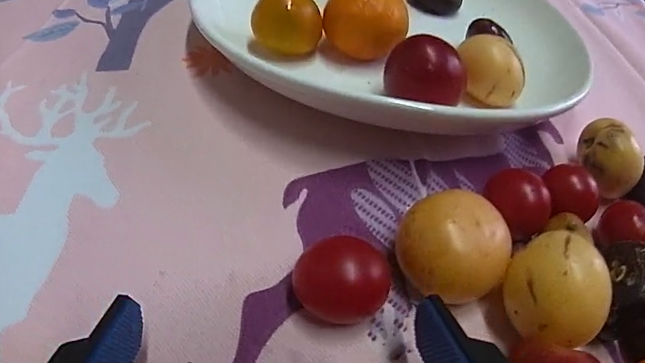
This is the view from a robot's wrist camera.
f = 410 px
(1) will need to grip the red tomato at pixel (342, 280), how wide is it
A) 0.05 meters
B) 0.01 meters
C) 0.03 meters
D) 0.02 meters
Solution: C) 0.03 meters
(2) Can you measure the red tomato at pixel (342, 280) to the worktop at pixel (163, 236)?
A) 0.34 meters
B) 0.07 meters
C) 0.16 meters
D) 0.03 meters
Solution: B) 0.07 meters
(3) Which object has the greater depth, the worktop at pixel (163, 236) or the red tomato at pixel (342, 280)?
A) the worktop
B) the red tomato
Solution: A) the worktop
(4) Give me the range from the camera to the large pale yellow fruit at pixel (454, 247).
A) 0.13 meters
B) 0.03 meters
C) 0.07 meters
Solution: A) 0.13 meters
